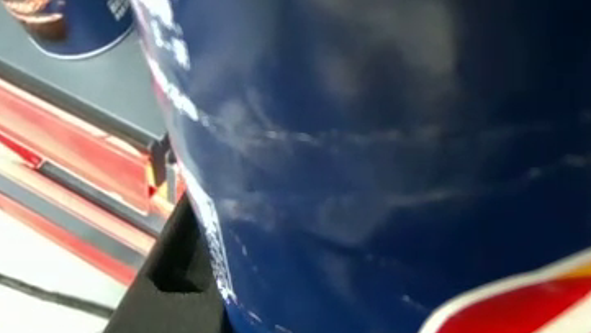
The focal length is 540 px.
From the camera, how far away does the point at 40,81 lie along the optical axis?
1.047 ft

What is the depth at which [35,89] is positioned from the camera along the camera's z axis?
1.042 feet

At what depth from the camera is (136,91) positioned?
305 millimetres

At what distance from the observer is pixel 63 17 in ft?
0.819
